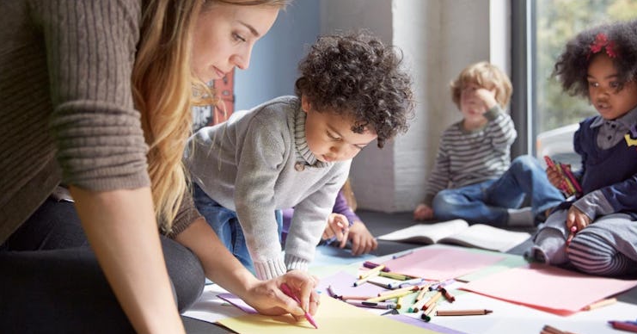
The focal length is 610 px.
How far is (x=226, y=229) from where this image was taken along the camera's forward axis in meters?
1.53

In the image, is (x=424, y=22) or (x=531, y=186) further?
(x=424, y=22)

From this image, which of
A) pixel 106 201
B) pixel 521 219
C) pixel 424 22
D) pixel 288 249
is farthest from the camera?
pixel 424 22

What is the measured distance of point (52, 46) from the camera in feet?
1.96

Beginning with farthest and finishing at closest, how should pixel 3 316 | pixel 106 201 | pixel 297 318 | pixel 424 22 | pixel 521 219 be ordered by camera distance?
pixel 424 22 > pixel 521 219 > pixel 297 318 > pixel 3 316 > pixel 106 201

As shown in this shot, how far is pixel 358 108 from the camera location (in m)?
1.19

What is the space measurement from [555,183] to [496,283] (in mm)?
597

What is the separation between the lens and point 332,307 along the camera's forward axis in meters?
1.14

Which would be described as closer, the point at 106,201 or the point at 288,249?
the point at 106,201

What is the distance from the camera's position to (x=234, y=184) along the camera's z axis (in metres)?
1.41

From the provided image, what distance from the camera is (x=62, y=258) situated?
0.79 metres

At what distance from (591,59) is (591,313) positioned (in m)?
0.87

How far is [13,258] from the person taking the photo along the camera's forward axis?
0.77 metres

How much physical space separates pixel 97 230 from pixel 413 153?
94.0 inches

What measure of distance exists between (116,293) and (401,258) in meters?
1.14

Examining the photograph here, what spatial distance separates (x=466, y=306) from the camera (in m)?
1.22

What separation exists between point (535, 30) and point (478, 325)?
205 centimetres

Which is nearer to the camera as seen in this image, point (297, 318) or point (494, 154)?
point (297, 318)

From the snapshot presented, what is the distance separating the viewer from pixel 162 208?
985 mm

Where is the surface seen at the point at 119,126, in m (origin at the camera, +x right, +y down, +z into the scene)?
(-0.20, -0.04, 0.60)

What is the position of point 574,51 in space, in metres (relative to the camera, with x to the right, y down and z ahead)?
(0.77, -0.35, 1.82)

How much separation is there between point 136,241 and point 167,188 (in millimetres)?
293

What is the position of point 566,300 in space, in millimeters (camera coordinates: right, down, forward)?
(508, 274, 1247)
